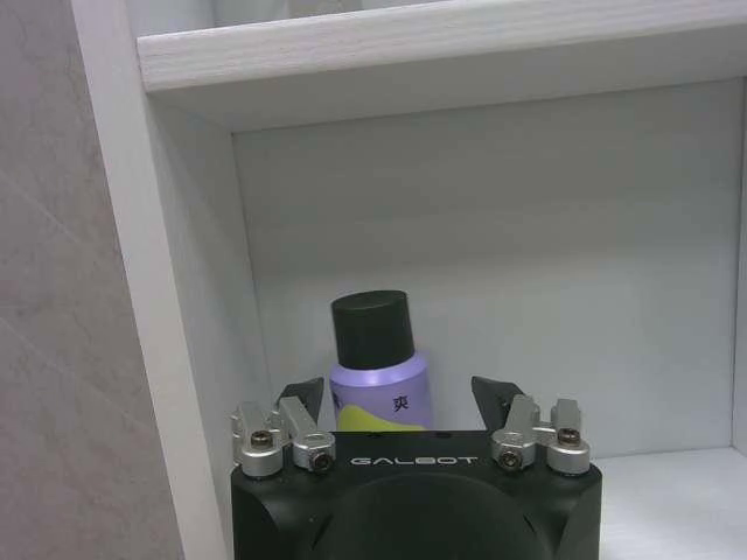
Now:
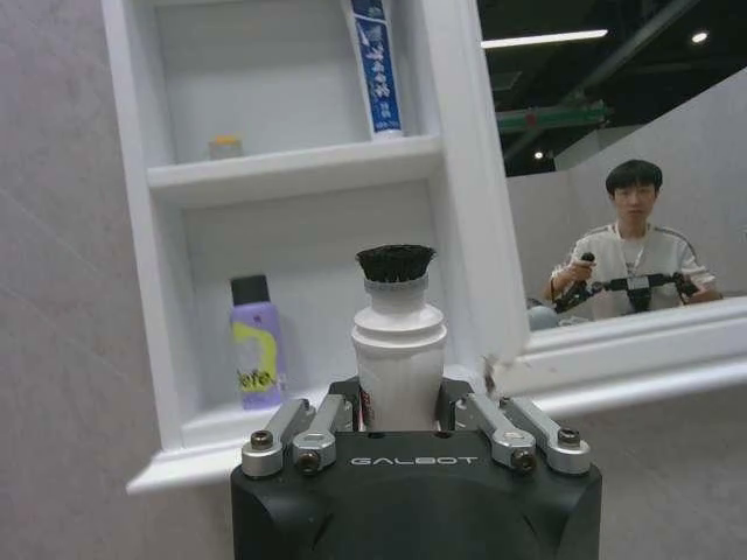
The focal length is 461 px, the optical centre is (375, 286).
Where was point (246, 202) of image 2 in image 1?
[359, 117]
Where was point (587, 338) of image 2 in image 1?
out of view
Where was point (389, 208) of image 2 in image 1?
[653, 138]
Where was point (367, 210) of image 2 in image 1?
[604, 142]
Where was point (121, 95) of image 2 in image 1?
out of view
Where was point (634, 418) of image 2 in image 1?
out of view
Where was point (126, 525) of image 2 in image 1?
out of view
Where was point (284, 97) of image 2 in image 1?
out of view
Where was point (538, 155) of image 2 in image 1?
out of view
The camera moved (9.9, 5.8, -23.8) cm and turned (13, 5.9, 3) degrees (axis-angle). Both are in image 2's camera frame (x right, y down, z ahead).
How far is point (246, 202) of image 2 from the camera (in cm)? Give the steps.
Same point in image 1: (359, 117)
Lens distortion: small
Corrected for the turn = (359, 117) rotated by (-13, -5.9, -3) degrees = (307, 230)
Shift in x = 307 - 246 = 61 px
Pixels from centre = 307 - 375 = -68 px
Depth = (focal length * move right - pixels from centre * move ahead) / shift = (461 * 9.9 - (-68) * (-23.8)) / 61 = (4563.9 - 1618.4) / 61 = 2945.5 / 61 = 48.3 cm
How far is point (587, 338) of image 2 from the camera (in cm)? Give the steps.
Same point in image 1: out of view, so can't triangulate
Depth by eye: about 40.0 cm
